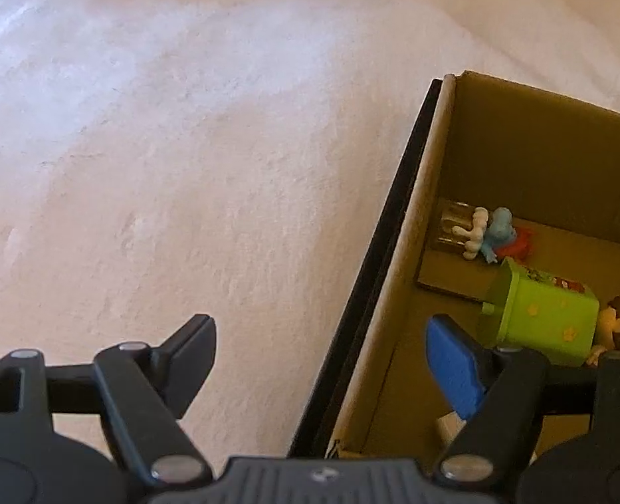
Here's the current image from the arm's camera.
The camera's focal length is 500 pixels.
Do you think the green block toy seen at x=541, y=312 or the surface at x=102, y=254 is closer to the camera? The green block toy seen at x=541, y=312
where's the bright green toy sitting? inside the cardboard box
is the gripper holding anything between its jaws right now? no, nothing held
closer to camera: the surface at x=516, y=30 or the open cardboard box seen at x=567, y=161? The open cardboard box seen at x=567, y=161
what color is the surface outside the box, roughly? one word white
